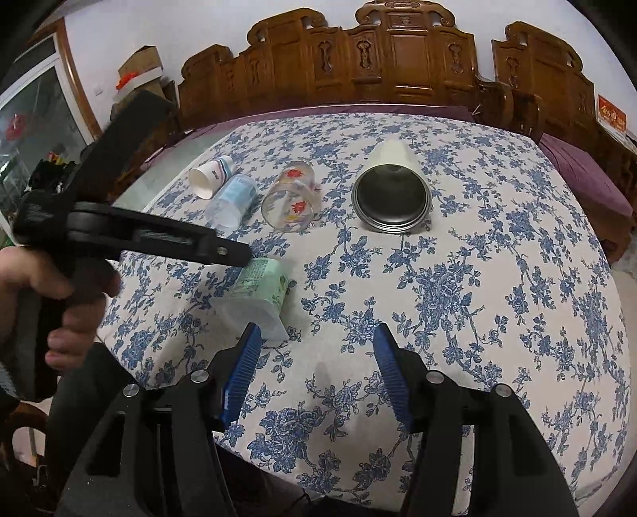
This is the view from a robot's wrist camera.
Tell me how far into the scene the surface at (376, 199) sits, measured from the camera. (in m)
I'd say 0.283 m.

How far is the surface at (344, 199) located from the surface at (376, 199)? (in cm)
That's roughly 7.3 cm.

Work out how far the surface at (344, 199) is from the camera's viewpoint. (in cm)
34.6 cm or so.

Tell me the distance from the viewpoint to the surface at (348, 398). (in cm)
The depth is 18.1 cm.

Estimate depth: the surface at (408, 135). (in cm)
47.0 cm, roughly.

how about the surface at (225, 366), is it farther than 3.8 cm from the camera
yes

